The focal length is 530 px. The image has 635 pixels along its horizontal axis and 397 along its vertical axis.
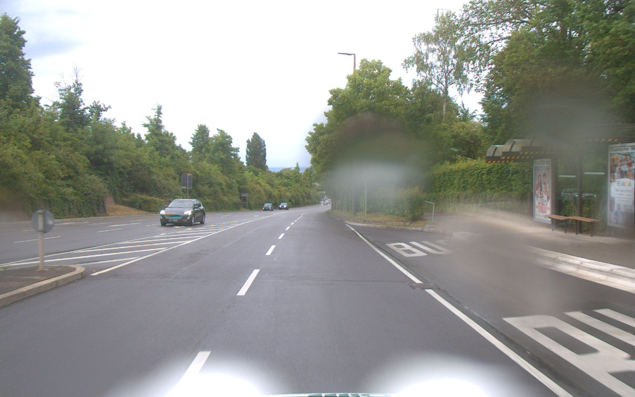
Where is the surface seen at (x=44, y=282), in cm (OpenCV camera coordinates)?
(-438, 131, 841)

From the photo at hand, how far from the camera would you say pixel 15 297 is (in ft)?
24.4

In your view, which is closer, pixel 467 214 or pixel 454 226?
pixel 454 226

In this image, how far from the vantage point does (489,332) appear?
621 cm

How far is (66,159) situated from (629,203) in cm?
3523

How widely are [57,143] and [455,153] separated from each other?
2940 cm

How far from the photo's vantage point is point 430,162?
38404mm

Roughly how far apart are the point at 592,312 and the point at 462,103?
1818 inches

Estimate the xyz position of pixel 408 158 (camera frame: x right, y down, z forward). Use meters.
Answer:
(6.47, -2.58, 40.04)

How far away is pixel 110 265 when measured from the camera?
1175 cm

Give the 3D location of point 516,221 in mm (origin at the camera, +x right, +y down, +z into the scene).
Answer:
(7418, 953, 20469)

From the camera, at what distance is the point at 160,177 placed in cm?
5533

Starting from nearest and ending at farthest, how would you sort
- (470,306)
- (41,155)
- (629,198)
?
1. (470,306)
2. (629,198)
3. (41,155)

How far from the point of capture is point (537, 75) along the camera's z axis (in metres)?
15.6

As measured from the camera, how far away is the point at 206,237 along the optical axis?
21.1 meters

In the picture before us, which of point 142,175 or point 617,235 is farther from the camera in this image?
point 142,175

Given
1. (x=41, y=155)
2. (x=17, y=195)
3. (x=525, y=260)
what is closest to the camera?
(x=525, y=260)

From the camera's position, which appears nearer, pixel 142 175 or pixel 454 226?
pixel 454 226

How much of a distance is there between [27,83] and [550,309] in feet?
197

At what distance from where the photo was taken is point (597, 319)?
21.3ft

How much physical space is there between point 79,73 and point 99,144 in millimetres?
6363

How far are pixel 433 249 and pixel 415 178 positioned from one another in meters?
26.7

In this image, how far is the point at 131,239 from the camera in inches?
769
